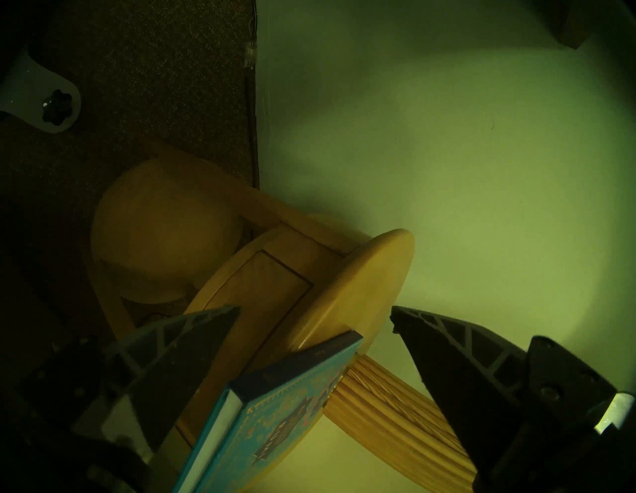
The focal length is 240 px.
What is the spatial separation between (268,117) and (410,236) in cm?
62.1

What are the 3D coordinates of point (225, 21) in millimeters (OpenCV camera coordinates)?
(-240, -594, 533)

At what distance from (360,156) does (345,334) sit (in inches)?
17.96

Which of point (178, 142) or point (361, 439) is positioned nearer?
point (361, 439)

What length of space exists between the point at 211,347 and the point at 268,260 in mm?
162

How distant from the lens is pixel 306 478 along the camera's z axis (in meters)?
0.813

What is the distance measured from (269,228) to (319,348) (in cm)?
16.4

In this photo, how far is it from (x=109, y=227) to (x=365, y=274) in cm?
54.1

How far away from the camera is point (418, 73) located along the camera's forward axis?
418mm

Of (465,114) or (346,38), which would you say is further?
(346,38)

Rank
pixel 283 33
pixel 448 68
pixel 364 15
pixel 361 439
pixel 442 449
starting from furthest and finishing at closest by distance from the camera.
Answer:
pixel 283 33, pixel 364 15, pixel 448 68, pixel 361 439, pixel 442 449

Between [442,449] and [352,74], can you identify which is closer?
[442,449]

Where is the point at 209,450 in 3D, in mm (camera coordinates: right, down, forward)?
(-58, 112, 111)

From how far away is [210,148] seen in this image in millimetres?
694

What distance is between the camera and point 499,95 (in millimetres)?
348

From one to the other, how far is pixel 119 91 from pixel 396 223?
0.714m

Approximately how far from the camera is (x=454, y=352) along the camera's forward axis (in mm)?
71

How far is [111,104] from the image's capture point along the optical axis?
0.434 meters

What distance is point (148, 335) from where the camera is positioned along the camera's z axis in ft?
0.235

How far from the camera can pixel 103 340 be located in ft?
2.101

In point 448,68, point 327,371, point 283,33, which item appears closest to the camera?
point 327,371

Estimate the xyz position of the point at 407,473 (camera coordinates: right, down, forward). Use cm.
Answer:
(12.9, 32.5, 28.1)

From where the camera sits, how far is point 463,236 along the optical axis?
0.499 metres
